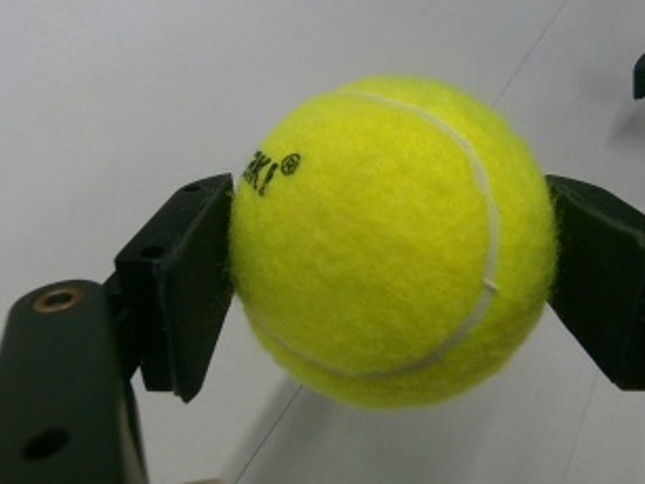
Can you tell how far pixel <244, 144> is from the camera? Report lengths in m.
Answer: 0.212
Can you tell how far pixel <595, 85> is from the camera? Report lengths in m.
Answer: 0.259
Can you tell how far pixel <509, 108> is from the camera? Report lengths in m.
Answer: 0.241
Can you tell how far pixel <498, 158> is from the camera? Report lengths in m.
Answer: 0.066
